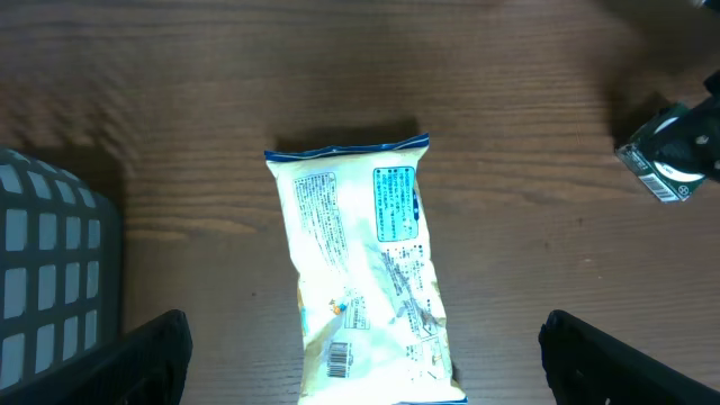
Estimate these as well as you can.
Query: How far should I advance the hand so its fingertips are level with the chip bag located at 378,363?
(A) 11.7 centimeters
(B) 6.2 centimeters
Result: A
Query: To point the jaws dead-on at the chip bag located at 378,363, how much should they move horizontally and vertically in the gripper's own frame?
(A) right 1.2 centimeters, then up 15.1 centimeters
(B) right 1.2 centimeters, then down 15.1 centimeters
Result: B
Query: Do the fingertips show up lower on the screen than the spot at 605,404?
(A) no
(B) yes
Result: A
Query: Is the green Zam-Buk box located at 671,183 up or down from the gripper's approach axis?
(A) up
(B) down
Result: B
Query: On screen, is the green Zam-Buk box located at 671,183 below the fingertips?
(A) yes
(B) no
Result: B
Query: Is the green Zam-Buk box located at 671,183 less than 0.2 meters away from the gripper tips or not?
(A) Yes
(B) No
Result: B
